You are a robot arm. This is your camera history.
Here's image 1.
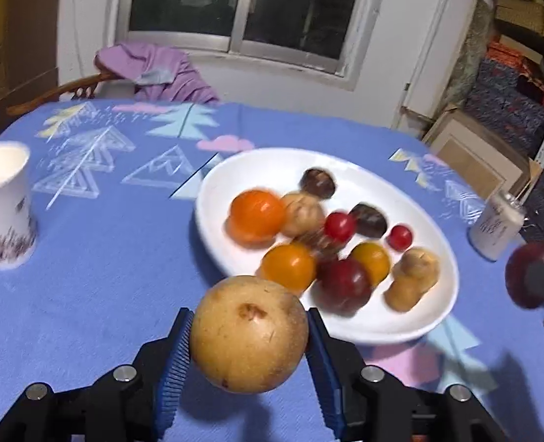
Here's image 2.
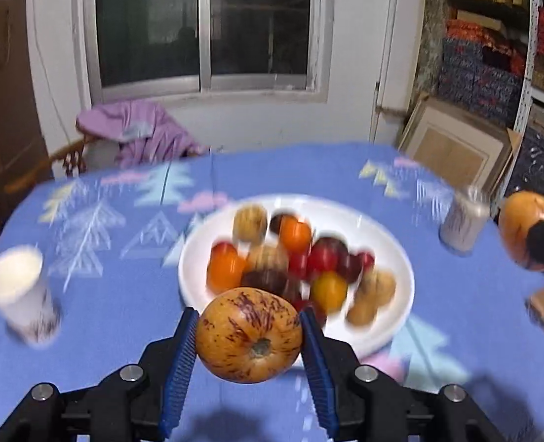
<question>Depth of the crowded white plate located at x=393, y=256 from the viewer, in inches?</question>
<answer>13.7 inches.</answer>
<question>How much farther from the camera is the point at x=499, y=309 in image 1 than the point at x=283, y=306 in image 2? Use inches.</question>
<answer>7.0 inches.</answer>
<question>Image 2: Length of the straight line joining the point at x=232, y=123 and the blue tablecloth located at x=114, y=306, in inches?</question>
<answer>48.1 inches.</answer>
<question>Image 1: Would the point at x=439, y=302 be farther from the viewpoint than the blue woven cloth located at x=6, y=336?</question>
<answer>Yes.</answer>
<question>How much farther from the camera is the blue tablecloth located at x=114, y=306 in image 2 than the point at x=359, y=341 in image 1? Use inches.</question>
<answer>4.7 inches.</answer>
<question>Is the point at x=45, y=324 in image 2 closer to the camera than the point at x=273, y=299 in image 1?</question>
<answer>No.</answer>
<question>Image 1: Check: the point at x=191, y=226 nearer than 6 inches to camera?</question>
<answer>No.</answer>
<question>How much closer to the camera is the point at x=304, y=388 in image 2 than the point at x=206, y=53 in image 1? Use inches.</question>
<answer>37.6 inches.</answer>
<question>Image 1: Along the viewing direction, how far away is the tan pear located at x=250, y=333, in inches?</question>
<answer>3.6 inches.</answer>
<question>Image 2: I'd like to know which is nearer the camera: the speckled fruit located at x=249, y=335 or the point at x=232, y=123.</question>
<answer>The speckled fruit located at x=249, y=335.</answer>
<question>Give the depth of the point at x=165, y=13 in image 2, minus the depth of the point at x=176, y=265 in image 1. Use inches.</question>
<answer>34.9 inches.</answer>
